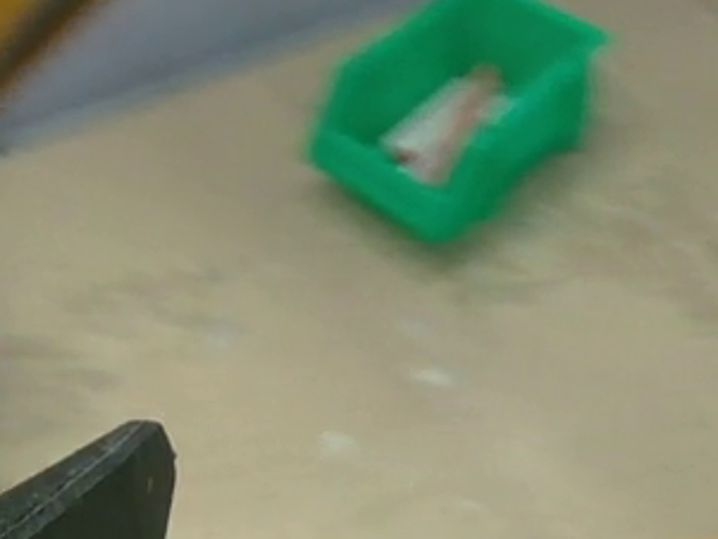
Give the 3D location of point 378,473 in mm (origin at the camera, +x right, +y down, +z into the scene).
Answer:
(12, 111, 562)

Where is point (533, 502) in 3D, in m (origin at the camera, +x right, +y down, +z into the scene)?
(0.094, 0.124, 0.542)

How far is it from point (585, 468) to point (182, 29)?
48.1 cm

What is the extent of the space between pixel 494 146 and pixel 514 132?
0.76 inches

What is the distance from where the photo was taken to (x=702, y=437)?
55.6 cm

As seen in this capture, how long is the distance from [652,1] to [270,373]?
444 millimetres

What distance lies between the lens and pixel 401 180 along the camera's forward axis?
64.3 cm

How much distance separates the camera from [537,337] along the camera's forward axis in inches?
24.10

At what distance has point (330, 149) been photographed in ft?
2.227

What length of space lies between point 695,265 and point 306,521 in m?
0.289

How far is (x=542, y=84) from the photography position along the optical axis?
0.643 meters

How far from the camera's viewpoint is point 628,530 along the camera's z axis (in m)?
0.525

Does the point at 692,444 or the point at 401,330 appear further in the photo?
the point at 401,330

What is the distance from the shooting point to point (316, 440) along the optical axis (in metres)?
0.580

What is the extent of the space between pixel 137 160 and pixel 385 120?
0.174 m

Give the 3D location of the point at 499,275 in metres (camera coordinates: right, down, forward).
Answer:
(0.089, 0.004, 0.645)

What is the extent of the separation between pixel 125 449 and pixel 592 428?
467 mm

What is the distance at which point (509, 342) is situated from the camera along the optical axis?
2.004ft

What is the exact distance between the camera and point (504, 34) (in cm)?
72.9
